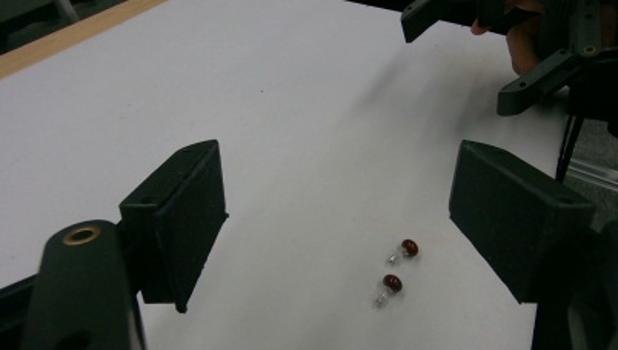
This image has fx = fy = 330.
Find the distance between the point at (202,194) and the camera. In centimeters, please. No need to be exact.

9 centimeters

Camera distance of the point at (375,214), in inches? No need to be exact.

9 inches

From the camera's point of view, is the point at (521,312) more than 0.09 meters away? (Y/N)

Y

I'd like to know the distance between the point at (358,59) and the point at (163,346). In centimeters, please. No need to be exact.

32 centimeters

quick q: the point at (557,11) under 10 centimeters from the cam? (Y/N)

N

